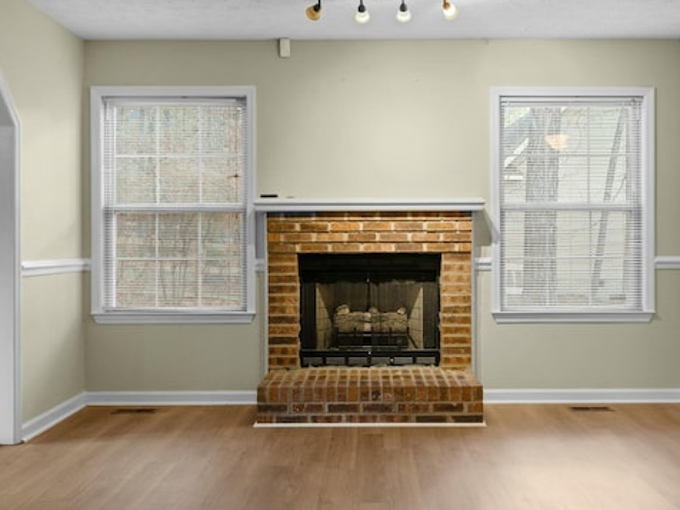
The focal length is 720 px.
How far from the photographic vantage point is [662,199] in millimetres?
4900

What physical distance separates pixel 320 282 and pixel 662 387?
98.4 inches

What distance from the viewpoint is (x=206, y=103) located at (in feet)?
16.6

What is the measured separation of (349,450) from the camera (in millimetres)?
3911

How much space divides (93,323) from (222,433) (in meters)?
1.42

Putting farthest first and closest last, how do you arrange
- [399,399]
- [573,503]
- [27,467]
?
[399,399] → [27,467] → [573,503]

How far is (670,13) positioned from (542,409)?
266 cm

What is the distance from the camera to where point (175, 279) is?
5103 millimetres

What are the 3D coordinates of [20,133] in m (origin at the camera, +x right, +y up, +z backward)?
(-1.80, 0.69, -4.13)

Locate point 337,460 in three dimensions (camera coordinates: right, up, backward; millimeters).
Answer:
(-10, -1067, -3735)

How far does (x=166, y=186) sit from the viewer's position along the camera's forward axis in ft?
16.7

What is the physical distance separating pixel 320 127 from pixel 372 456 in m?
2.31

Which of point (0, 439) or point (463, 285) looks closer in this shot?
point (0, 439)

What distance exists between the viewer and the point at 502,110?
4951 mm

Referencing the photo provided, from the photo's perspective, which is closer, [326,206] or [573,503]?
[573,503]

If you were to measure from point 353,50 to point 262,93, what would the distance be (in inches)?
27.6

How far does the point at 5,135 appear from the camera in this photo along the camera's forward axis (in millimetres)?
4046

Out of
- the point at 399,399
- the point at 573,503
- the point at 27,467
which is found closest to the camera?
the point at 573,503

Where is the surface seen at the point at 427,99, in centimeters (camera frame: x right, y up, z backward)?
(61, 108, -496)

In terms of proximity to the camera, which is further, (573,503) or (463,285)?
(463,285)

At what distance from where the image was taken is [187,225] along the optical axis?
509 cm

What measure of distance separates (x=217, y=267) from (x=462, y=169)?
184 centimetres

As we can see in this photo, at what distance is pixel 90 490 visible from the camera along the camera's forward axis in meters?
3.37
